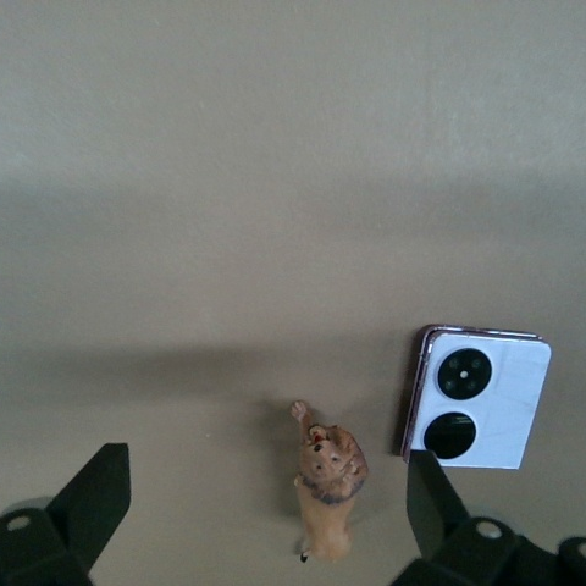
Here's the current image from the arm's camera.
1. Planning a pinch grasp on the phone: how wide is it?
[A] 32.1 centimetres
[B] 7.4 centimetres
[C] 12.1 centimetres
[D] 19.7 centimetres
[B]
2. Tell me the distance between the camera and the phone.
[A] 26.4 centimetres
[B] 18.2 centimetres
[A]
